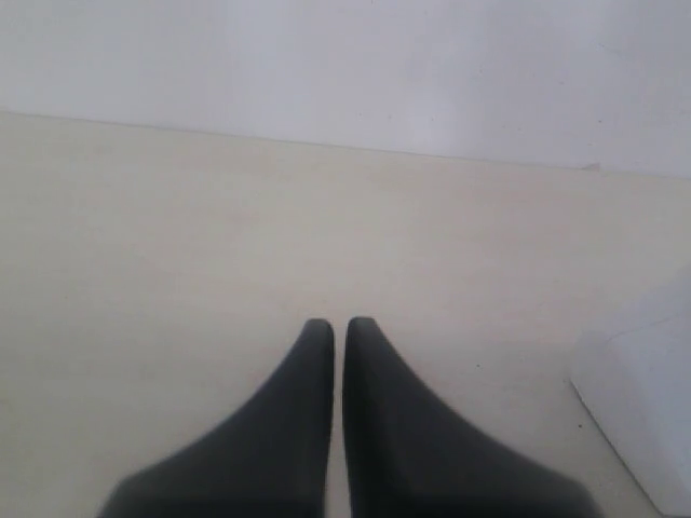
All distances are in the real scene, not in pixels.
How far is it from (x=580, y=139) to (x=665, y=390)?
0.442m

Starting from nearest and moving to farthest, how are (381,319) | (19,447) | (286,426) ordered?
(286,426) → (19,447) → (381,319)

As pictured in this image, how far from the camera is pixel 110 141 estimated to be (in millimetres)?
601

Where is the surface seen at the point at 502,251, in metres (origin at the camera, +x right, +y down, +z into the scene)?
(0.140, 0.015, 0.466)

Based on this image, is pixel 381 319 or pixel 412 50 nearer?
pixel 381 319

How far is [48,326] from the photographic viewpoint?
342mm

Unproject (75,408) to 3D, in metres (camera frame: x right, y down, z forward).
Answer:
(-0.145, 0.094, 0.290)

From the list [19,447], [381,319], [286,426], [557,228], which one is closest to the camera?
[286,426]

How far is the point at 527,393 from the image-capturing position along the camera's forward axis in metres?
0.325

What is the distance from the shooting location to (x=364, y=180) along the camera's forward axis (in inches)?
22.56

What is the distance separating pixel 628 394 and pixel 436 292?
0.155 meters

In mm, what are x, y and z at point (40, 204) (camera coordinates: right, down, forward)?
(-264, -27, 469)

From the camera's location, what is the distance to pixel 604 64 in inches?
23.22

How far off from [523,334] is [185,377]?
0.226 meters

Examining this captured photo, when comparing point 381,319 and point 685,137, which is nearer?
point 381,319

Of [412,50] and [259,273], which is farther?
[412,50]

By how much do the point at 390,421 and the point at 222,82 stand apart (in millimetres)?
615

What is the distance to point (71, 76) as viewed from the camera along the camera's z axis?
641mm

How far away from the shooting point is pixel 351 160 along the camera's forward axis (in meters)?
0.621

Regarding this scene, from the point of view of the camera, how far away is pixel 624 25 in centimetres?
56.7

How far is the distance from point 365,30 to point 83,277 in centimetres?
39.1

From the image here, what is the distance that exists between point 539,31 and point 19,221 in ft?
1.763

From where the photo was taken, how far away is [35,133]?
605 mm
